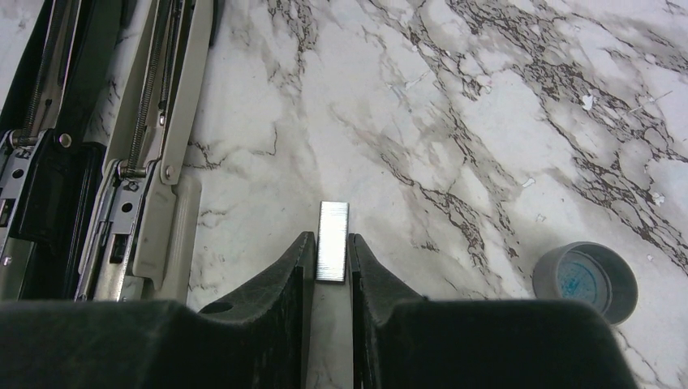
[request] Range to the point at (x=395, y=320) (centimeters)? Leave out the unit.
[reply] 3.8
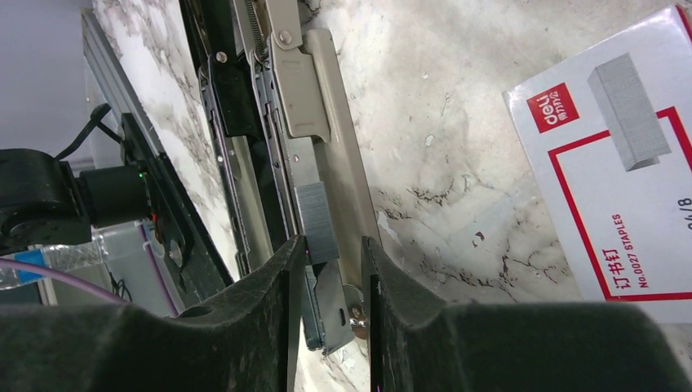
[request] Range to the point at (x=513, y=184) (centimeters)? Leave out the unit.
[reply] 11.4
